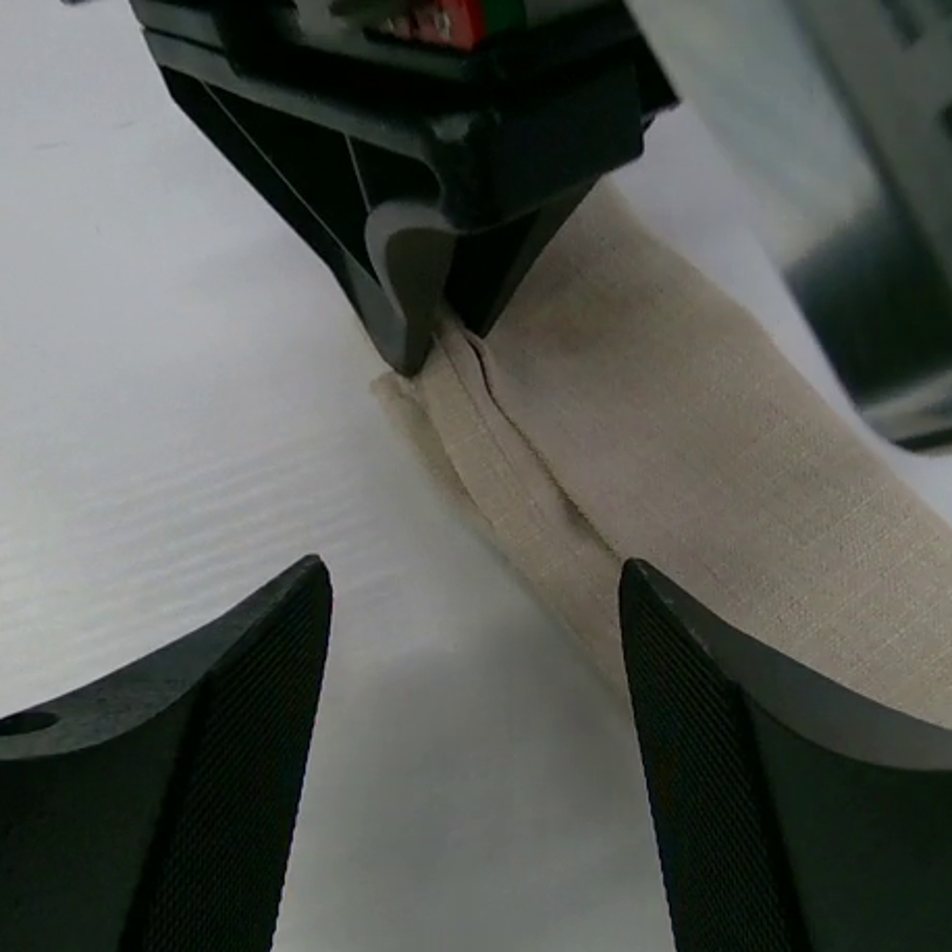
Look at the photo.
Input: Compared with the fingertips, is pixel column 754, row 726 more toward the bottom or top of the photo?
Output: bottom
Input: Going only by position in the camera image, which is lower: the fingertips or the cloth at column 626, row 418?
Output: the fingertips
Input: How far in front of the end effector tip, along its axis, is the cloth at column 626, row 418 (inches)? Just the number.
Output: 2.3
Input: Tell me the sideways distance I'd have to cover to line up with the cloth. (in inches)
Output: 1.5 to the right
